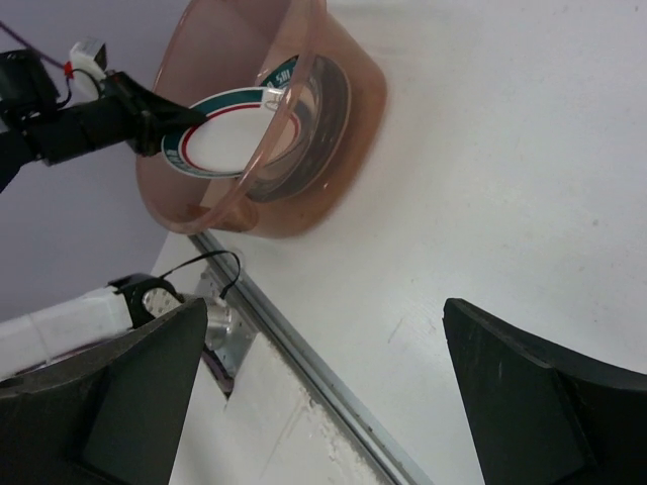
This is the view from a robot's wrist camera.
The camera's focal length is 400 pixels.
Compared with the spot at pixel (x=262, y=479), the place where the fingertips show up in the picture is higher.
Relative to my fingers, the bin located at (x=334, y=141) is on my right.
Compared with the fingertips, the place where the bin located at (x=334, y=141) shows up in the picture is higher.
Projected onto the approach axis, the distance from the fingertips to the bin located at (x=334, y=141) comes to 347 millimeters.
